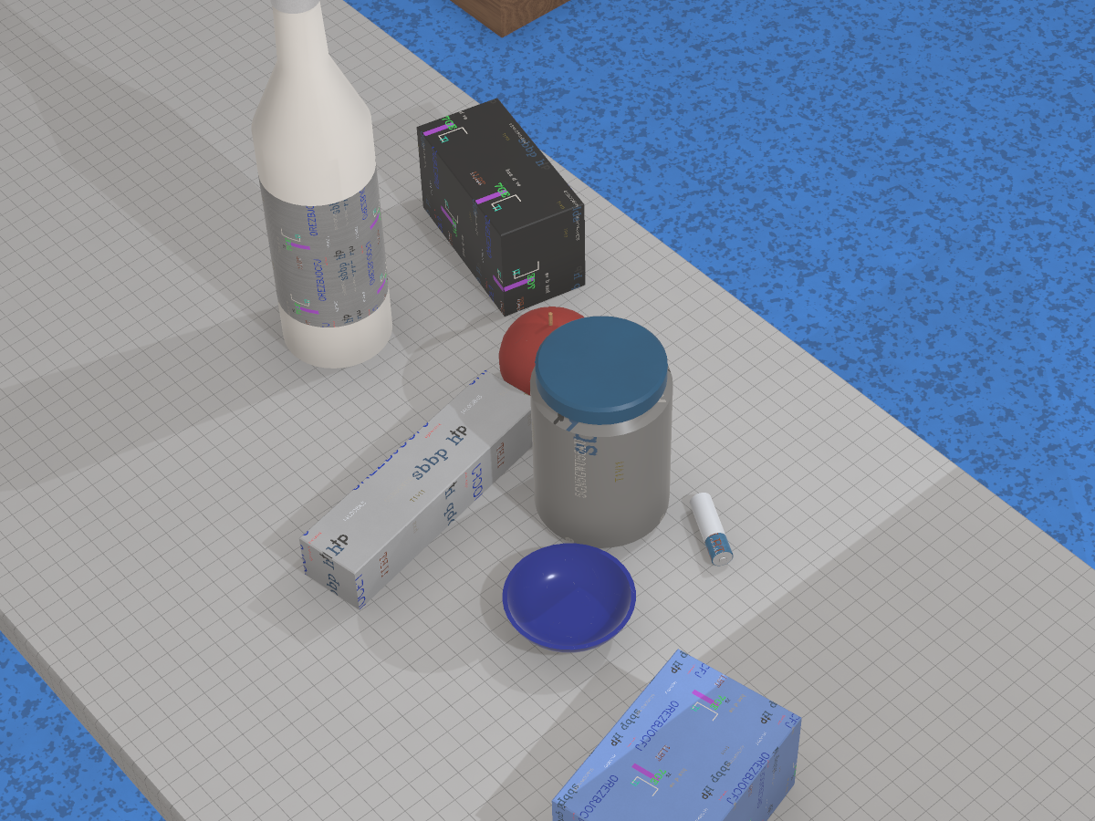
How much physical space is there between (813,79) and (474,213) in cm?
165.1

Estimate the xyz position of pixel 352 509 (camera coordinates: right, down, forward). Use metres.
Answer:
(-0.121, 0.062, 1.399)

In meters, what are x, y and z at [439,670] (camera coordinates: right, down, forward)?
(-0.066, 0.157, 1.361)

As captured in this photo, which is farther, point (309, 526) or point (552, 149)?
point (552, 149)

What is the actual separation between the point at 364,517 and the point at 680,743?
0.884 ft

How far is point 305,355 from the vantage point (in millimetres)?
1530

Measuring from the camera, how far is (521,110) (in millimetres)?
3070

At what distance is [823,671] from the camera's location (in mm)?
1354

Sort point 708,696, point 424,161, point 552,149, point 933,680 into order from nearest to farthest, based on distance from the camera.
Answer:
point 708,696 → point 933,680 → point 424,161 → point 552,149

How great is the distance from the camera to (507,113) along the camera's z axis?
62.49 inches

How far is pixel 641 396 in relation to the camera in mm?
1330

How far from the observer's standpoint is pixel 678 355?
60.38 inches

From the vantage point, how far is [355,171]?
1.416m

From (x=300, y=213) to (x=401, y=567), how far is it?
234mm

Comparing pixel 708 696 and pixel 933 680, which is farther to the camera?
pixel 933 680

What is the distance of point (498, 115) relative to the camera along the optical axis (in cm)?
158.6

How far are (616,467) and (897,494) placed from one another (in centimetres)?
20.5
